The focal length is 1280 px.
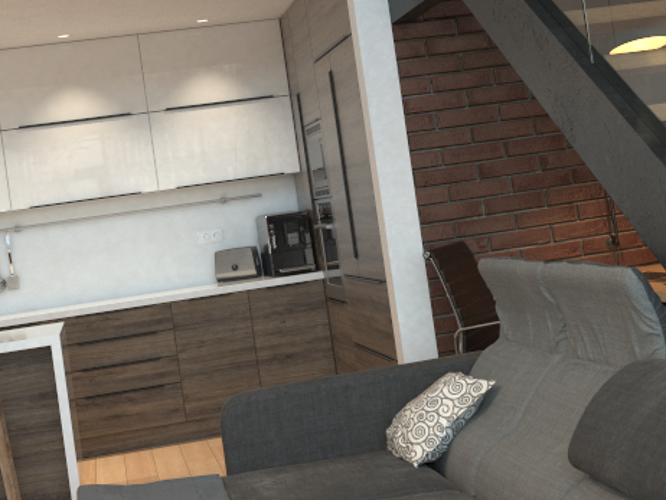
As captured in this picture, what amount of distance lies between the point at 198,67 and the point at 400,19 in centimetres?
231

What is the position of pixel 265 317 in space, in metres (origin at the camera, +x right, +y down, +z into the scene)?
(-0.39, 0.39, 7.46)

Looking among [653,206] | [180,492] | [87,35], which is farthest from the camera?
[87,35]

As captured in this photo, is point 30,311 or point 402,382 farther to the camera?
point 30,311

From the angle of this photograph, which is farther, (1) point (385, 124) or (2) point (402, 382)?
(1) point (385, 124)

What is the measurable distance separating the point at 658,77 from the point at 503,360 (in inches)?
48.9

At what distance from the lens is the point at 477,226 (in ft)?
19.0

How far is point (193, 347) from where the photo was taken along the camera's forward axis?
738cm

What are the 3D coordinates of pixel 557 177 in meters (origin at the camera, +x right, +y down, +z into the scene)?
(1.03, -0.33, 5.87)

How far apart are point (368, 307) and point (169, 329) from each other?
1.52 metres

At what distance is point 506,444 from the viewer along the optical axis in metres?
3.69

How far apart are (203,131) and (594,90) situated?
171 inches

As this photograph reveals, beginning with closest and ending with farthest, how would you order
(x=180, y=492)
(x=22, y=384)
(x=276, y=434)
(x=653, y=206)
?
(x=653, y=206) → (x=180, y=492) → (x=276, y=434) → (x=22, y=384)

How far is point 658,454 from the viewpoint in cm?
268

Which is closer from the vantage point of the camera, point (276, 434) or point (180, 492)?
point (180, 492)

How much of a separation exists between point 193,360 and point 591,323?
163 inches

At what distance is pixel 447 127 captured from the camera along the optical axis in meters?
5.78

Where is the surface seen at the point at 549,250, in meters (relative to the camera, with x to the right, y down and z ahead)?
(0.99, 0.00, 5.86)

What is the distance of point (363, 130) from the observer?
5.86 meters

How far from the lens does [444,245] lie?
5538mm

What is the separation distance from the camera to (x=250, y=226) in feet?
26.3

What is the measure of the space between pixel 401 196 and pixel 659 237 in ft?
8.16

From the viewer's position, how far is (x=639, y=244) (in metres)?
5.94
